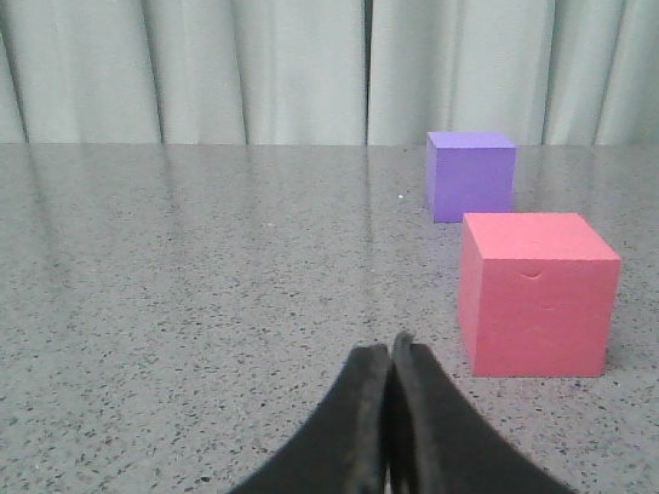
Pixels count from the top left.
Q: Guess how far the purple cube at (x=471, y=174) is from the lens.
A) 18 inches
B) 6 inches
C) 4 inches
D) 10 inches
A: A)
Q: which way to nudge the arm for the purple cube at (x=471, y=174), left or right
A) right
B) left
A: A)
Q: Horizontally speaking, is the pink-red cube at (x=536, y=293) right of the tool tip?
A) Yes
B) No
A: A)
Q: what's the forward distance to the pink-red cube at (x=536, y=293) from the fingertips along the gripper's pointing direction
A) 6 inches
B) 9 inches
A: A)
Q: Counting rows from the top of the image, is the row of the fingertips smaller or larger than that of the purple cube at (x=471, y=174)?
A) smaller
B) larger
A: B)
